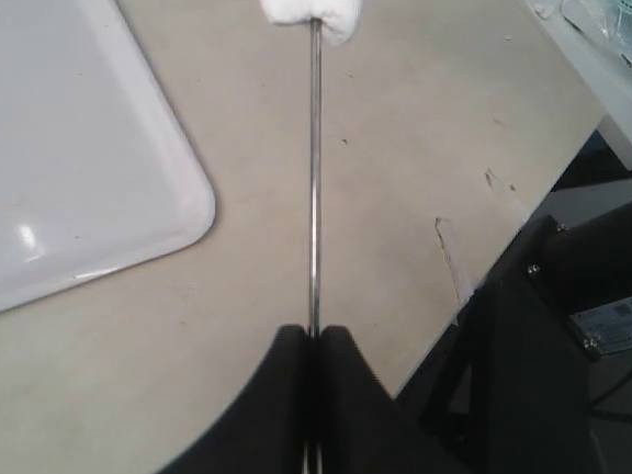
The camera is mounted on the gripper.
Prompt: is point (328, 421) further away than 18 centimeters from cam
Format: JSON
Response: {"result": false}

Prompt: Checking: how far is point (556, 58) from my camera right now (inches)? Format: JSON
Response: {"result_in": 28.4}

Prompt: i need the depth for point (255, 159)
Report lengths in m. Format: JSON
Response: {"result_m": 0.345}

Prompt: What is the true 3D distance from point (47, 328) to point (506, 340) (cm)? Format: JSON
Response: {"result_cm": 29.7}

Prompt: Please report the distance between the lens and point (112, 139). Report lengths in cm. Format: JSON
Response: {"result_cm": 29.4}

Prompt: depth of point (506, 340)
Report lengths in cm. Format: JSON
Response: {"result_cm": 39.1}

